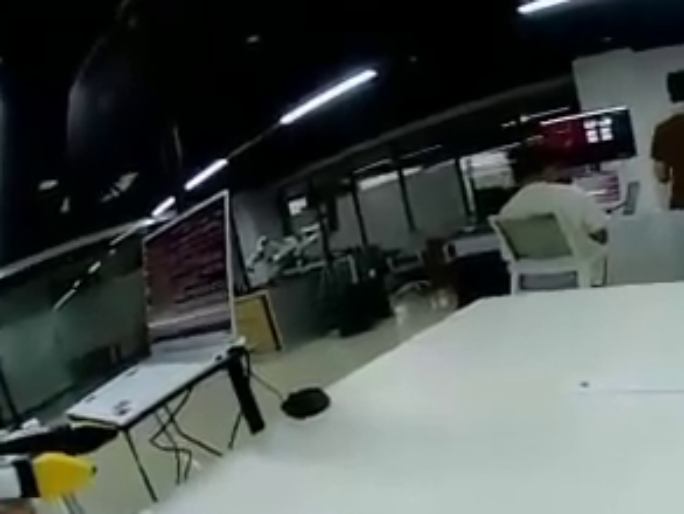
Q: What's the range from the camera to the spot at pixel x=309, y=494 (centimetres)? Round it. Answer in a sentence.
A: Along the camera's viewing axis, the spot at pixel x=309, y=494 is 52 cm out.
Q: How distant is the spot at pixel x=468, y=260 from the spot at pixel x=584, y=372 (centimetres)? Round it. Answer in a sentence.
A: As the crow flies, the spot at pixel x=584, y=372 to the spot at pixel x=468, y=260 is 429 cm.
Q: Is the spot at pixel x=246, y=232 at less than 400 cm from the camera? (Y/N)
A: N.
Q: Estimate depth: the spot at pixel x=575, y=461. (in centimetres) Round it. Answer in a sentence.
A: The camera sees the spot at pixel x=575, y=461 at a depth of 40 cm.
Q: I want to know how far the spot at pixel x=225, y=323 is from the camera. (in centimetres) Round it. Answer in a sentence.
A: Measured from the camera, the spot at pixel x=225, y=323 is 79 cm away.
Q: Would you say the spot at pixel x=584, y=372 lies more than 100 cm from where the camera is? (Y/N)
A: N.
